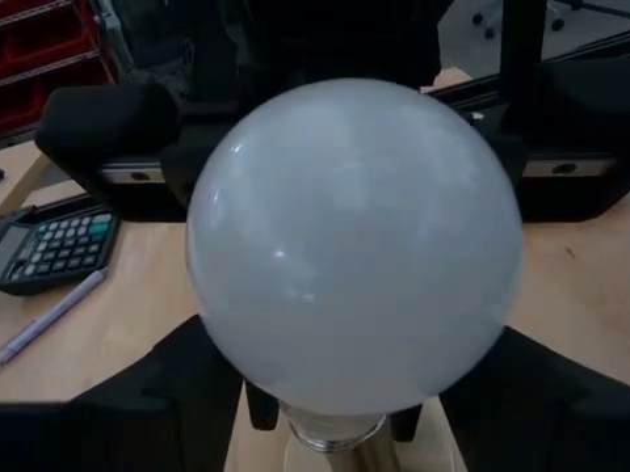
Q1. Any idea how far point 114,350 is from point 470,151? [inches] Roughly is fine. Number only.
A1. 15

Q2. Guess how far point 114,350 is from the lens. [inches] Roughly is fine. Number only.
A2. 14

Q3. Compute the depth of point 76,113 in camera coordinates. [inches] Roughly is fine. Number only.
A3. 5

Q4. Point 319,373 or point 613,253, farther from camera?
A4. point 613,253

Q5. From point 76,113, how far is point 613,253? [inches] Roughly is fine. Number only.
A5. 14

